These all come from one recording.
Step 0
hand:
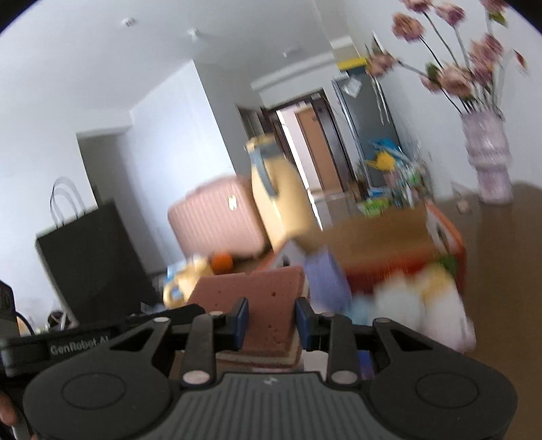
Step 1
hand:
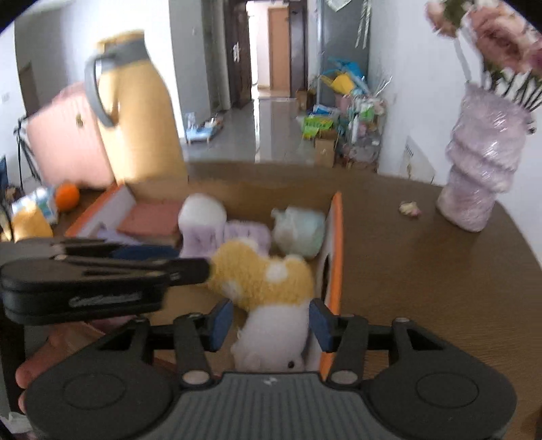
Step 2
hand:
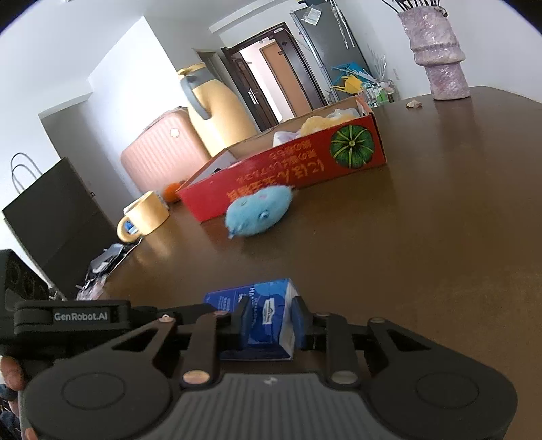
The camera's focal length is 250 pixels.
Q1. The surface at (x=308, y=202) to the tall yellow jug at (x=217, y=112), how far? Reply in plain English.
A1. In the real scene, the surface at (x=308, y=202) and the tall yellow jug at (x=217, y=112) are separated by 40.1 centimetres, point to point.

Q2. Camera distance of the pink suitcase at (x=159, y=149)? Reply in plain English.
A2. Judging by eye, the pink suitcase at (x=159, y=149) is 67.4 centimetres from the camera.

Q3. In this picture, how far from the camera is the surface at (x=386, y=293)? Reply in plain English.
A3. The surface at (x=386, y=293) is at a depth of 15.7 centimetres.

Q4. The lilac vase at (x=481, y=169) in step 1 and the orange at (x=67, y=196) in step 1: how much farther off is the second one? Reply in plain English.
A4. The additional distance from the camera to the orange at (x=67, y=196) in step 1, beyond the lilac vase at (x=481, y=169) in step 1, is 14.2 centimetres.

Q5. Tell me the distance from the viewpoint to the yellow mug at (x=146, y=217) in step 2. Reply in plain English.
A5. Looking through the camera, the yellow mug at (x=146, y=217) in step 2 is about 56.2 centimetres away.

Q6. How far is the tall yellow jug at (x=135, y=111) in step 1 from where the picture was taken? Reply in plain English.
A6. Judging by eye, the tall yellow jug at (x=135, y=111) in step 1 is 30.7 centimetres from the camera.

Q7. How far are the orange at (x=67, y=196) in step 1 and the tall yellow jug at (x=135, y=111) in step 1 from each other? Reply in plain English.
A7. The orange at (x=67, y=196) in step 1 and the tall yellow jug at (x=135, y=111) in step 1 are 28.1 centimetres apart.

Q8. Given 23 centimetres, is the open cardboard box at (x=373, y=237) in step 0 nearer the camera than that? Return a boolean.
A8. false

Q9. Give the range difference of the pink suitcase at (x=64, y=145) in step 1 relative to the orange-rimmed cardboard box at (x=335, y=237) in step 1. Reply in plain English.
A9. Seen from the camera, the pink suitcase at (x=64, y=145) in step 1 lies further off than the orange-rimmed cardboard box at (x=335, y=237) in step 1 by about 14.2 centimetres.

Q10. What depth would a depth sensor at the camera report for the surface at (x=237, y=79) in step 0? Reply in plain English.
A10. From the lens, the surface at (x=237, y=79) in step 0 is about 361.9 centimetres away.

